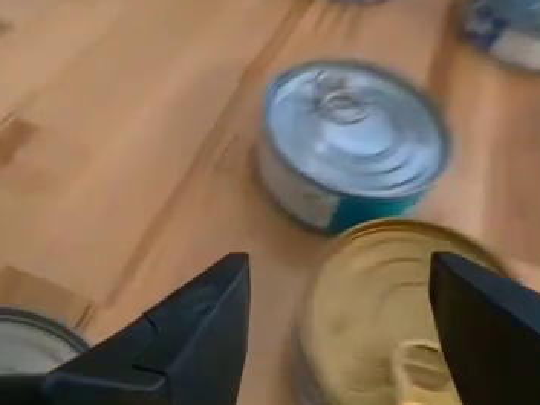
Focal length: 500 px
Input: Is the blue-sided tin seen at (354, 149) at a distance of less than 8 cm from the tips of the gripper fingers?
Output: no
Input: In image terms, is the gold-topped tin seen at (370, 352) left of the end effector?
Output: no
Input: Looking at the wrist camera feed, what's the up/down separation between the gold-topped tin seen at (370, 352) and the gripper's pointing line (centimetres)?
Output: down by 4.8 cm
